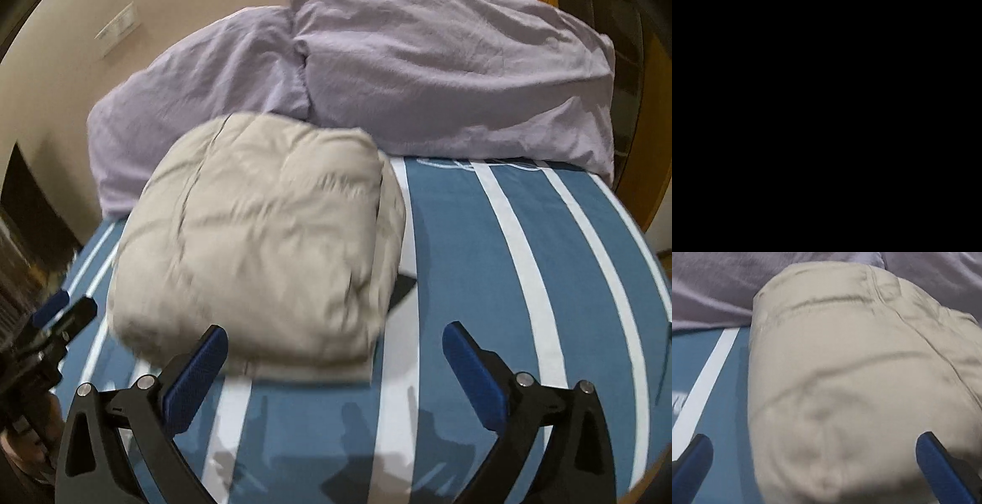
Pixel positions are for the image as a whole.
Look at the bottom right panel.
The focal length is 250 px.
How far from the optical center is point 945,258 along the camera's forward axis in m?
0.372

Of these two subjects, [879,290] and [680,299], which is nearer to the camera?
[879,290]

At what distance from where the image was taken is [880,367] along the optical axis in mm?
165

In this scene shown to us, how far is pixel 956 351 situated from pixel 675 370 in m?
0.349

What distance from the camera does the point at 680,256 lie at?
32.1 cm

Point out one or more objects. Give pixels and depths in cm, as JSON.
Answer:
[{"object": "beige puffy jacket", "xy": [868, 379], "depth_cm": 16.1}]

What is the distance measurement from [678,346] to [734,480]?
0.265 m

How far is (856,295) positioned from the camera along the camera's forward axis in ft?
0.748

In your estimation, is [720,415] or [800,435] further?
[720,415]

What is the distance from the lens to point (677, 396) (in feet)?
0.882

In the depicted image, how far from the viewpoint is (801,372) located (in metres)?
0.178

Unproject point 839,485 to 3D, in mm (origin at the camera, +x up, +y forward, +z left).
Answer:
(-66, 139, -8)

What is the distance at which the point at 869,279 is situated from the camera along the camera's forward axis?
0.841 feet

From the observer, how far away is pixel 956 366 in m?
0.169

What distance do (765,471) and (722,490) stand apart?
0.244ft

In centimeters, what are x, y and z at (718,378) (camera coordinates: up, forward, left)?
(-0.1, 30.5, 14.5)

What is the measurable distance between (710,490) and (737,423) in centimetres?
8.5

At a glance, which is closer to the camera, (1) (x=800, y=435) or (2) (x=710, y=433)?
(1) (x=800, y=435)
